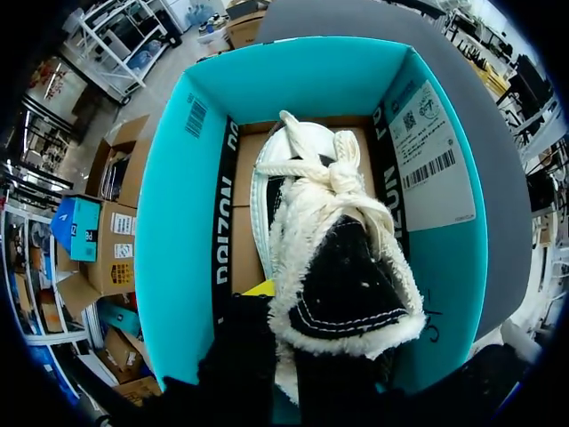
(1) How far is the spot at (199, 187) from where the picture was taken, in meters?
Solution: I'd estimate 0.16 m.
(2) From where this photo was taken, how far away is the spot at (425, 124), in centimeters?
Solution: It's about 11 cm away.
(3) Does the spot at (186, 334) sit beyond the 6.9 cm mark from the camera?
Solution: yes
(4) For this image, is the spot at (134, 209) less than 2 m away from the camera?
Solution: yes
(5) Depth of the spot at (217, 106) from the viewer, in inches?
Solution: The depth is 7 in.
